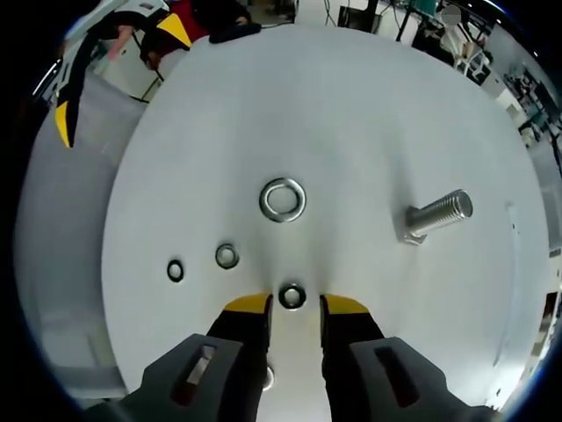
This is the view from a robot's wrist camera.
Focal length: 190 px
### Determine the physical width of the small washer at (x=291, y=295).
~0.7 in.

